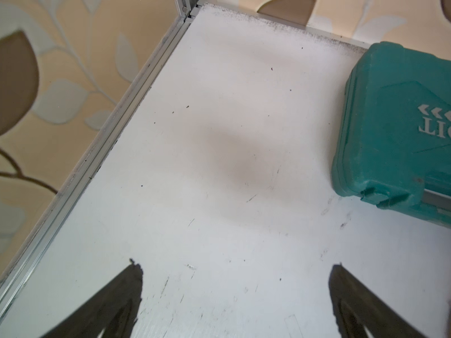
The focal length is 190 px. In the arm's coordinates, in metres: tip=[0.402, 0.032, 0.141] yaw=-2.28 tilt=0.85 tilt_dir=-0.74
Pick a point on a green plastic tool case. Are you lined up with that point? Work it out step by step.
Green plastic tool case: at (421, 155)
Spot straight below the gripper: (233, 261)
Error right in the image ≈ 0.191 m
Error up in the image ≈ 0.093 m
Image right, in the arm's axes = (cos(yaw), sin(yaw)) = (cos(-2.28), sin(-2.28)) = (-0.651, -0.759)
Image up, in the arm's axes = (-sin(yaw), cos(yaw)) = (0.759, -0.651)
Move = error right × image right + error up × image up = 0.191 × (-0.651, -0.759) + 0.093 × (0.759, -0.651) = (-0.054, -0.206) m
New position = tip + move = (0.402, 0.032) + (-0.054, -0.206) = (0.348, -0.174) m
Length of the move = √((-0.054)² + (-0.206)²) = 0.213 m
Lined up (within 0.02 m)? 0.213 ≥ 0.02, so no
